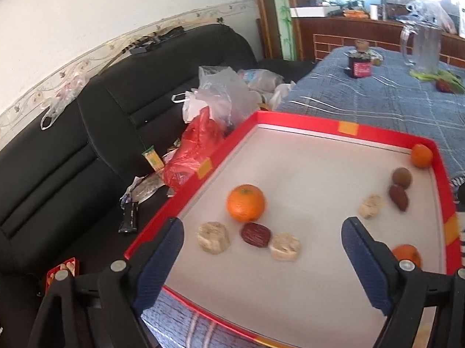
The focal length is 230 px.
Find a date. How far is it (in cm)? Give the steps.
Pixel: (255, 235)
Edges: (241, 229), (270, 240)
Size in the image = √((270 − 241)² + (240 − 229)²) = 31 px
True size ≈ 2.5 cm
Distance from the camera = focal length × true size ÷ size in the image = 230 × 2.5 ÷ 31 = 18.5 cm
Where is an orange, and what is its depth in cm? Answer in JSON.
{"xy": [246, 202], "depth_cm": 18.5}
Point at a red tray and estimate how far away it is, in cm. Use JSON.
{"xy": [444, 188], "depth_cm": 17.9}
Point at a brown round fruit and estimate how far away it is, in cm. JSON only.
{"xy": [401, 177], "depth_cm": 20.2}
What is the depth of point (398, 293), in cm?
5.5
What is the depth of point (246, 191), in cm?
19.0
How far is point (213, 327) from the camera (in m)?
0.13
